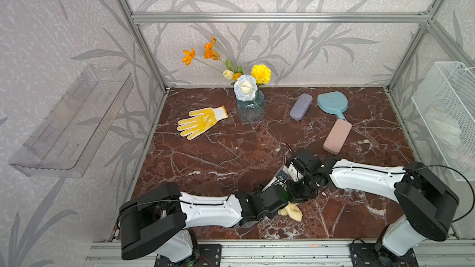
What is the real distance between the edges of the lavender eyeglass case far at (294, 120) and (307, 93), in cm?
15.8
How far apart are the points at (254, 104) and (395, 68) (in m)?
0.736
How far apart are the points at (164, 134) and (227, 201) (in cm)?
60.8
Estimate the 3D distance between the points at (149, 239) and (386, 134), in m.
0.976
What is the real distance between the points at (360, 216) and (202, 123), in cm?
73.6
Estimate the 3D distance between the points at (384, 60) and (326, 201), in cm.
73.4
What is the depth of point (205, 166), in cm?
96.0
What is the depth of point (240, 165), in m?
0.958
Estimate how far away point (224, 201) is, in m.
0.565
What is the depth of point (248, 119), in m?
1.101
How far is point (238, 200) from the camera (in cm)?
60.7
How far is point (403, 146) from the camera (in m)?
1.012
